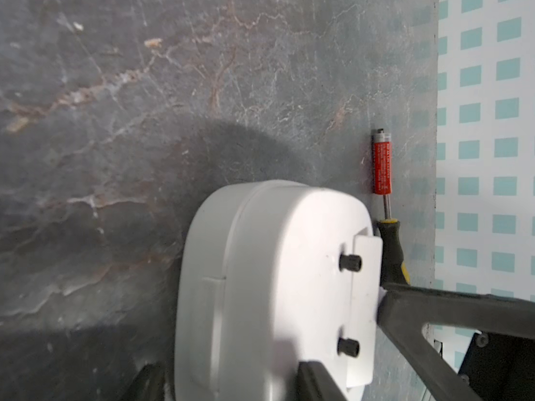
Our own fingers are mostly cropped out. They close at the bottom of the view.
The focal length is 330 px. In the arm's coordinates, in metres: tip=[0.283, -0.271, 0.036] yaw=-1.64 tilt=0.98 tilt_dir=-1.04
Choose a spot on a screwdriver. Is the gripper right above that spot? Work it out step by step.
Screwdriver: at (390, 228)
Where the gripper would land: (225, 384)
Error right in the image ~ 0.231 m
Error up in the image ~ 0.031 m
Image right, in the arm's axes = (cos(yaw), sin(yaw)) = (cos(-1.64), sin(-1.64)) = (-0.069, -0.998)
Image up, in the arm's axes = (-sin(yaw), cos(yaw)) = (0.998, -0.069)
Move = error right * image right + error up * image up = 0.231 * (-0.069, -0.998) + 0.031 * (0.998, -0.069) = (0.015, -0.233) m
Target = tip + move = (0.283, -0.271) + (0.015, -0.233) = (0.298, -0.504) m
Distance to move = sqrt(0.015**2 + (-0.233)**2) = 0.233 m
Lined up (within 0.02 m)? 0.233 >= 0.02, so no
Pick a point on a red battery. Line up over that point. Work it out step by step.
Red battery: at (380, 137)
Where the gripper would land: (225, 384)
Error right in the image ~ 0.214 m
Error up in the image ~ 0.102 m
Image right, in the arm's axes = (cos(yaw), sin(yaw)) = (cos(-1.64), sin(-1.64)) = (-0.069, -0.998)
Image up, in the arm's axes = (-sin(yaw), cos(yaw)) = (0.998, -0.069)
Move = error right * image right + error up * image up = 0.214 * (-0.069, -0.998) + 0.102 * (0.998, -0.069) = (0.087, -0.221) m
Target = tip + move = (0.283, -0.271) + (0.087, -0.221) = (0.370, -0.492) m
Distance to move = sqrt(0.087**2 + (-0.221)**2) = 0.238 m
Lined up before the move (within 0.02 m)? 0.238 >= 0.02, so no
